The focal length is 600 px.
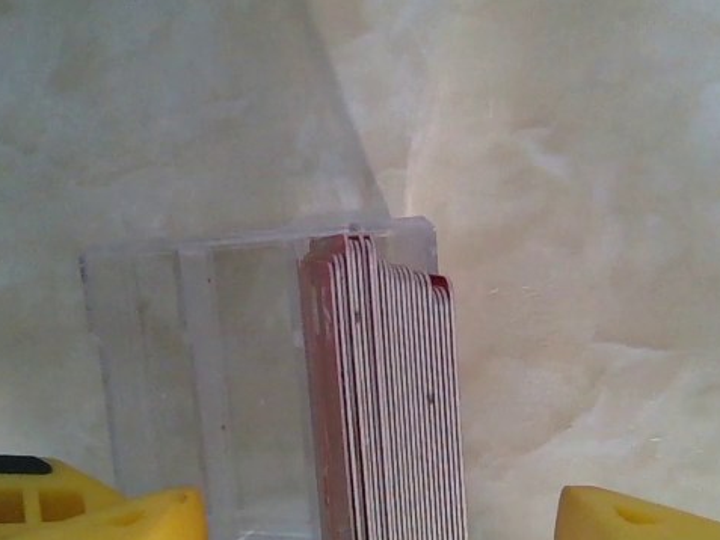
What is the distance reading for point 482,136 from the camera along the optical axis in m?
0.178

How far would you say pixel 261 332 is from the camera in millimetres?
201

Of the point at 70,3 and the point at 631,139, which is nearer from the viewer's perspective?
the point at 631,139

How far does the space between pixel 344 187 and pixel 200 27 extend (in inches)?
2.85

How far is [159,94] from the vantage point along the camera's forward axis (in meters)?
0.204

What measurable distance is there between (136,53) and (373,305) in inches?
5.88

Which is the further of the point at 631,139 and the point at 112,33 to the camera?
the point at 112,33

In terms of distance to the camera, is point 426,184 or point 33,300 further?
point 33,300

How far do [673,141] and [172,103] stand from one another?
0.157m

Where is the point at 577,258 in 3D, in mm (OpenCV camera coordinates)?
(64, -3, 173)

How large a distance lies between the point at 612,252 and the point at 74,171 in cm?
18.3

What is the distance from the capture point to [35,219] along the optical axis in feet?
0.725

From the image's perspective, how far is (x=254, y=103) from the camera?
0.642 ft

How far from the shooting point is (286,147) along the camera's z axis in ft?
0.637

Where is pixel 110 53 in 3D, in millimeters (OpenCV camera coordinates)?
(-85, -74, 208)

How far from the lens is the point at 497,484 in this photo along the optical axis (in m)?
0.184

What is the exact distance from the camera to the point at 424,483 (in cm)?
10.7

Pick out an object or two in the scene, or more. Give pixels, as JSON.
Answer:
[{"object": "clear acrylic box", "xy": [181, 377]}]
